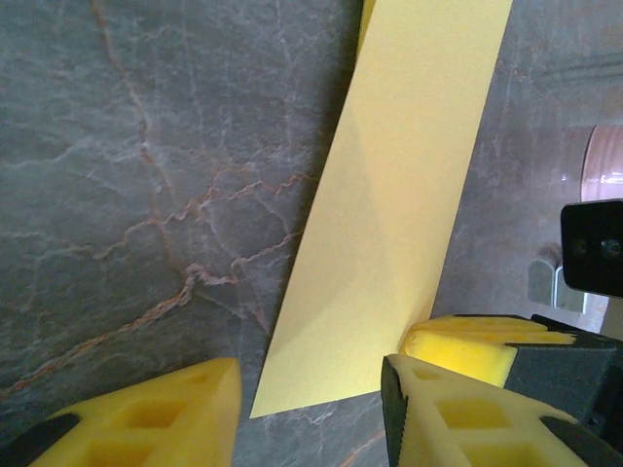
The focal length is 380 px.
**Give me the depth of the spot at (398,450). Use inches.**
It's 3.1 inches away.

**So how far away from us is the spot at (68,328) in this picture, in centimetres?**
Roughly 7.0 centimetres.

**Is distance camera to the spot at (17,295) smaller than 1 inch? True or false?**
false

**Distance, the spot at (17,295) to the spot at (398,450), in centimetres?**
Estimated: 7.7 centimetres.

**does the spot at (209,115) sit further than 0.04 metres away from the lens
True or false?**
true

